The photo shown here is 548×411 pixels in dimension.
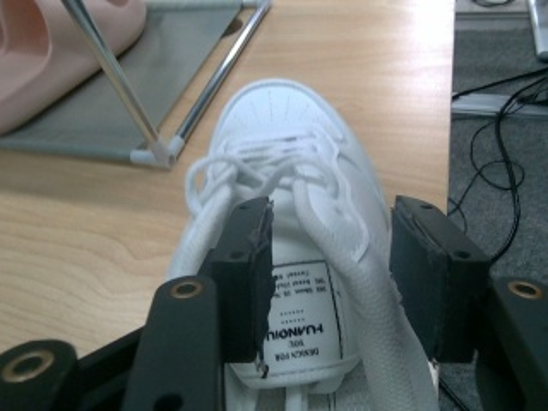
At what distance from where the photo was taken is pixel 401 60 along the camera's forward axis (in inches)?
13.00

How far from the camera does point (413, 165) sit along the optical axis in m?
0.26

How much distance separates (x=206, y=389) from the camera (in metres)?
0.05

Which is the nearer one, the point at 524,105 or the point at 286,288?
the point at 286,288

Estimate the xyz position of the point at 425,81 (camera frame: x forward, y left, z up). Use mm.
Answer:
(307, -129, 106)

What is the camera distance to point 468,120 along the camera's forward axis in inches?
44.48

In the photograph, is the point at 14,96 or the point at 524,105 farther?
the point at 524,105

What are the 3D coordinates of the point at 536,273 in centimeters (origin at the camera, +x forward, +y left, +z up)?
(81.3, -60.7, -15.6)

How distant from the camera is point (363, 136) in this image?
11.11 inches

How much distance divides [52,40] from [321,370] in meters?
0.39

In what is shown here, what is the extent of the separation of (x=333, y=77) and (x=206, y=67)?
131 mm

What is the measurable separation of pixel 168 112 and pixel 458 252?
0.31 meters

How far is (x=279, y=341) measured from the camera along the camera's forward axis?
0.14 metres

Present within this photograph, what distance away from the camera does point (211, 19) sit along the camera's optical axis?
43.4 centimetres

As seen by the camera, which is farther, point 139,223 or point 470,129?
point 470,129

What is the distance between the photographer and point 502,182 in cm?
97.3

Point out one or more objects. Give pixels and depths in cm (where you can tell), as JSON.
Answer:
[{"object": "white sneaker", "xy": [315, 257]}, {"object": "desk", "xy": [67, 249], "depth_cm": 26.9}]
